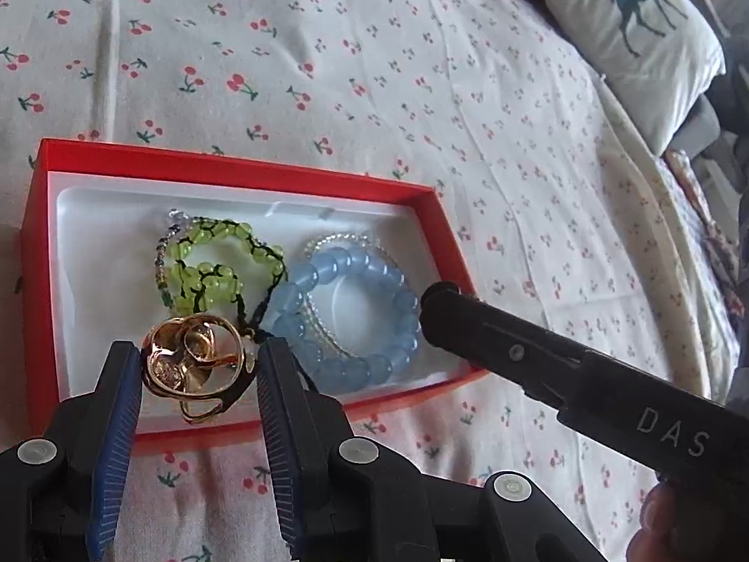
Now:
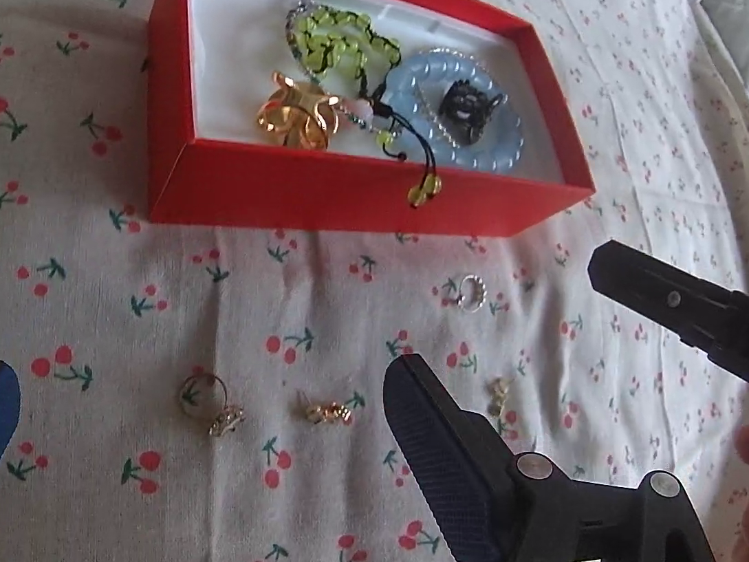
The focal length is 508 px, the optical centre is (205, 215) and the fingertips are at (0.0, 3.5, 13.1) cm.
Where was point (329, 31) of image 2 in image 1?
[204, 252]
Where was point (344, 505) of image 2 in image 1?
out of view
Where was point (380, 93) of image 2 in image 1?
[261, 313]
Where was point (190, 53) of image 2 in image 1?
[53, 307]
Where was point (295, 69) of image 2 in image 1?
[166, 315]
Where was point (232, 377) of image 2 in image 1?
out of view
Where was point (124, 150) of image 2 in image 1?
[3, 391]
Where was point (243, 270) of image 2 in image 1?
[134, 505]
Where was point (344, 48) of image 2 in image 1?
[217, 280]
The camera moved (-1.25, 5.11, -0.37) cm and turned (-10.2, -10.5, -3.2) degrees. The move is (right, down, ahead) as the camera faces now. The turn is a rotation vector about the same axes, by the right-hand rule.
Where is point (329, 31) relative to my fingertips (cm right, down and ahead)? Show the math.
Same point in image 1: (204, 252)
Lens distortion: too large to triangulate
Estimated depth ≈ 17.3 cm
Right of the camera ≈ 4.5 cm
Down from the camera ≈ -6.8 cm
Offset = (right, down, depth) − fingertips = (4.5, -6.8, 17.3) − (0.0, 3.5, 13.1) = (4.5, -10.3, 4.2) cm
Would the fingertips close on that exact spot? no
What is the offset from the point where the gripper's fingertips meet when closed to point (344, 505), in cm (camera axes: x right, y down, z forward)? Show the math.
Same point in image 1: out of view, so can't triangulate
Estimated depth ≈ 15.3 cm
Right of the camera ≈ 4.9 cm
Down from the camera ≈ 10.2 cm
Offset = (right, down, depth) − fingertips = (4.9, 10.2, 15.3) − (0.0, 3.5, 13.1) = (4.9, 6.7, 2.2) cm
Would the fingertips close on that exact spot? no
